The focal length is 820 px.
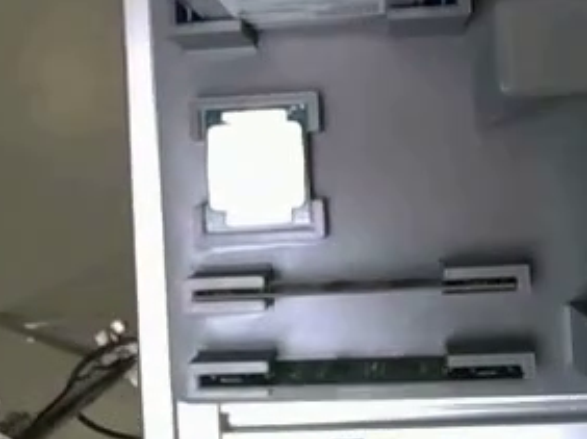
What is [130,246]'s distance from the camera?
127.1 centimetres

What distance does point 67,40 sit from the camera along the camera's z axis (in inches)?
50.34

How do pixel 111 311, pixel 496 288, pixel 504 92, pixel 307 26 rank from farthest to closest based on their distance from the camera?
pixel 111 311, pixel 307 26, pixel 496 288, pixel 504 92

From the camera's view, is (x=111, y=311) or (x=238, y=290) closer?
(x=238, y=290)

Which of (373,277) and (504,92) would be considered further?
(373,277)

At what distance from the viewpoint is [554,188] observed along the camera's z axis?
1.160 ft

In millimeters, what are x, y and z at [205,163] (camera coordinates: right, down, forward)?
(-40, -26, 371)

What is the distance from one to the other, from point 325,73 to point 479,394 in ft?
0.507

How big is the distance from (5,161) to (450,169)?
1.080m

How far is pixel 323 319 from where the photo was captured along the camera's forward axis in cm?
36.8

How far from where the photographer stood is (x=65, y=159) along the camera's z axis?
4.215 feet

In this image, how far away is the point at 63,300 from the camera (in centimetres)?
129.2

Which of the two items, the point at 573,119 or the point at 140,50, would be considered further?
the point at 140,50

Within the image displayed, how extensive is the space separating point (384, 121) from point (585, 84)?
0.148 m

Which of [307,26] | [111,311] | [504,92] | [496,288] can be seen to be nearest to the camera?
[504,92]

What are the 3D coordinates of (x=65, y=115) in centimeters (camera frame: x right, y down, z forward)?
(-35.8, -16.5, 128.3)

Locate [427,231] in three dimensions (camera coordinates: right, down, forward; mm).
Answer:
(59, 5, 361)

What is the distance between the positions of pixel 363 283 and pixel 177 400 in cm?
10.0

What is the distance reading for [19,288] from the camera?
1.302 metres

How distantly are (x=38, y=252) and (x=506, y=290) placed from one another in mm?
1074

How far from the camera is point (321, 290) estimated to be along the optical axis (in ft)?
1.190

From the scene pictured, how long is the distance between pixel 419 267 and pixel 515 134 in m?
0.072

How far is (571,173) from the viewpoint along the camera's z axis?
13.87 inches
